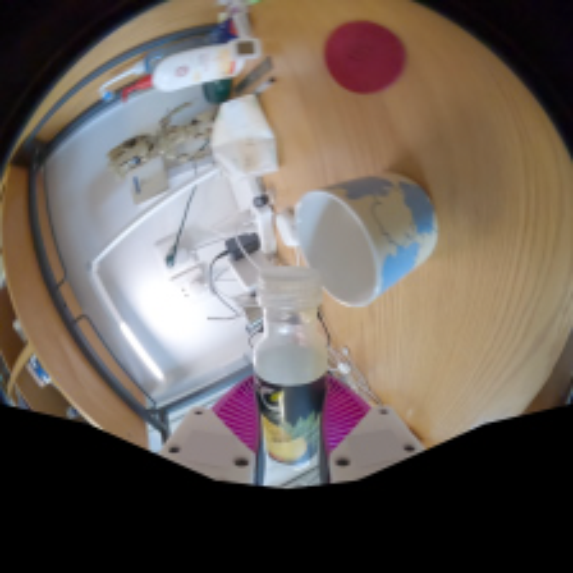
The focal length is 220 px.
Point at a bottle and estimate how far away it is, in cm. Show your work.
Position in the image: (290, 367)
Edge pixels: (254, 365), (326, 365)
Size in the image = 326 − 254 = 72 px
Real size ≈ 3.7 cm
Depth = focal length × real size ÷ size in the image = 220 × 3.7 ÷ 72 = 11.3 cm
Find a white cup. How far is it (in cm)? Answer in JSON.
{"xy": [356, 218], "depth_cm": 10.4}
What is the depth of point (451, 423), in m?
0.18
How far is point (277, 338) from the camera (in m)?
0.11
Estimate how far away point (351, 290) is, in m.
0.16
